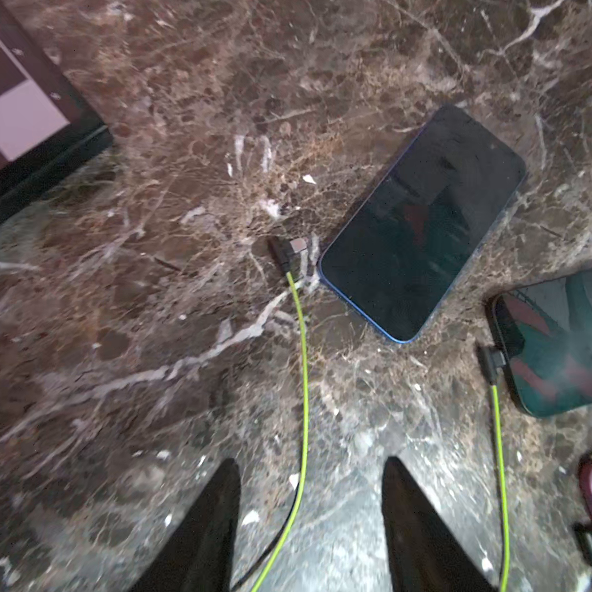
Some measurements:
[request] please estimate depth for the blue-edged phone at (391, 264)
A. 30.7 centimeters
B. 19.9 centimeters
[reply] B
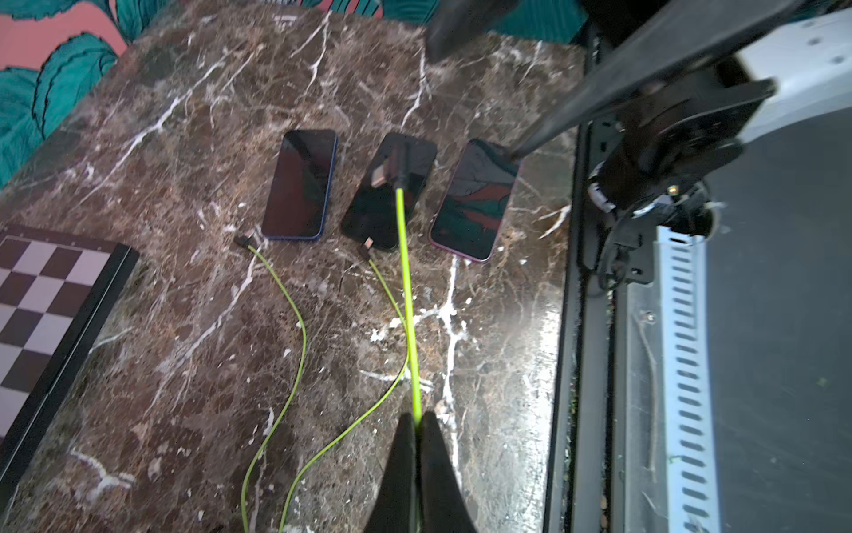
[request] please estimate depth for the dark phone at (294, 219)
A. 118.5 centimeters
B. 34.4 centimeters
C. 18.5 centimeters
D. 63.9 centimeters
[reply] B
